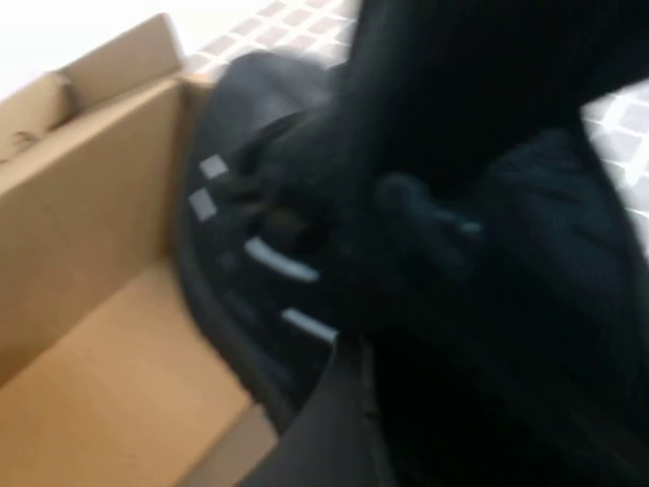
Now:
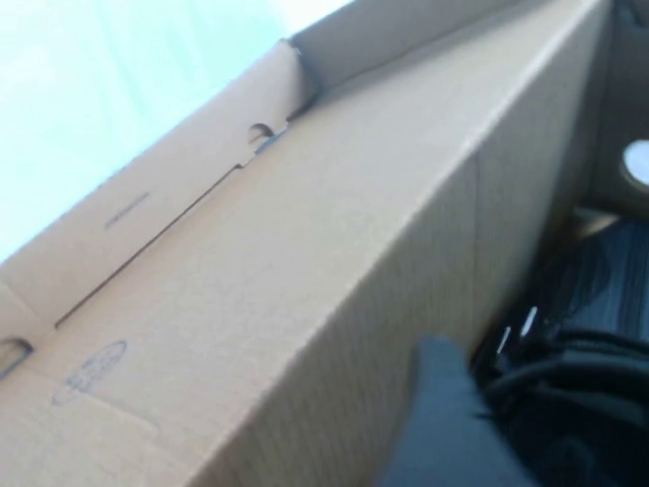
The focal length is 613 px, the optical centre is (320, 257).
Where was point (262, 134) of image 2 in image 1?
[24, 139]
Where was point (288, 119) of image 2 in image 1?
[49, 129]
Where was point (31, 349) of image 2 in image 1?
out of view
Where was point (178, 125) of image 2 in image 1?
out of view
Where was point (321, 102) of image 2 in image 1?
[70, 120]
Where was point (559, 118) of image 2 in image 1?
[139, 159]
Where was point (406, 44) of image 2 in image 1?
[114, 89]
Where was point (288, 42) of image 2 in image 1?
[56, 73]
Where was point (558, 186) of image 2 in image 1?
[166, 198]
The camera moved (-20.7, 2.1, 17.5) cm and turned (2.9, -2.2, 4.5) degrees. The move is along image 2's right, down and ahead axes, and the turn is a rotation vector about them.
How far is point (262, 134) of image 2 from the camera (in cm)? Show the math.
In image 1: (24, 139)
Lens distortion: small
Without the rotation = (24, 139) rotated by (-2.9, 2.2, -4.5) degrees = (48, 195)
Parallax in x = 48 - 262 = -214 px
Pixels from centre = 48 - 320 = -272 px
Depth = (focal length * move right - pixels from centre * move ahead) / parallax = (613 * (-20.7) - (-272) * 17.5) / (-214) = (-12689.1 - (-4760)) / (-214) = -7929.1 / (-214) = 37.1 cm
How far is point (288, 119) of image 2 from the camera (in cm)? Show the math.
In image 1: (49, 129)
Lens distortion: small
Without the rotation = (49, 129) rotated by (-2.9, 2.2, -4.5) degrees = (71, 183)
Parallax in x = 71 - 288 = -217 px
Pixels from centre = 71 - 320 = -249 px
Depth = (focal length * move right - pixels from centre * move ahead) / parallax = (613 * (-20.7) - (-249) * 17.5) / (-217) = (-12689.1 - (-4357.5)) / (-217) = -8331.6 / (-217) = 38.4 cm
